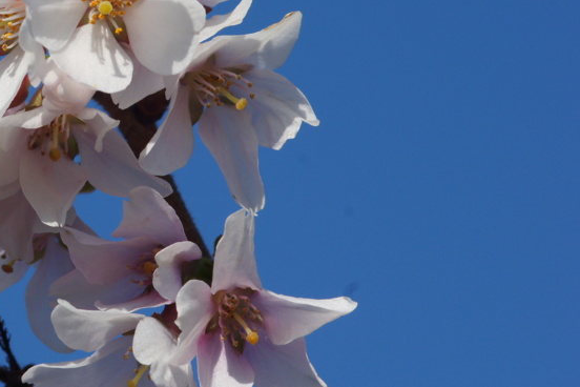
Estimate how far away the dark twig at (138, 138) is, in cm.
93.8
